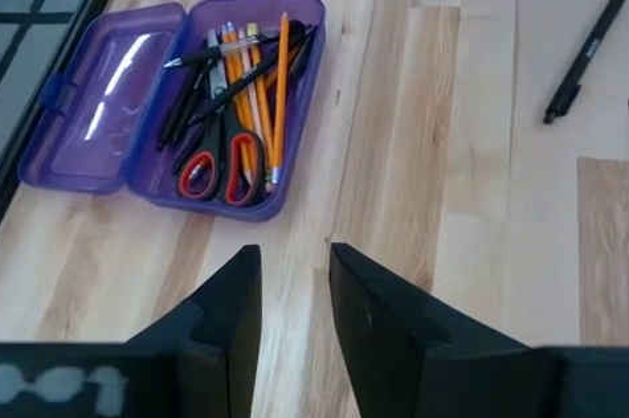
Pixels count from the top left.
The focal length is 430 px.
**Question:** If the image were displayed upside down on a monitor, which of the lid or the scissors would a viewer see further down the screen?
**Answer:** The lid.

**Question:** From the camera's viewpoint, on which side of the scissors is the lid located: left or right?
**Answer:** Left.

**Question:** Sweeping your gaze from the left side of the picture, which of the lid or the scissors would you notice earlier?
**Answer:** The lid.

**Question:** If someone blew on the purple supply box at (x=90, y=154) from the side facing away from the middle of the photo, which way would it drift in the image, left or right?
**Answer:** Right.

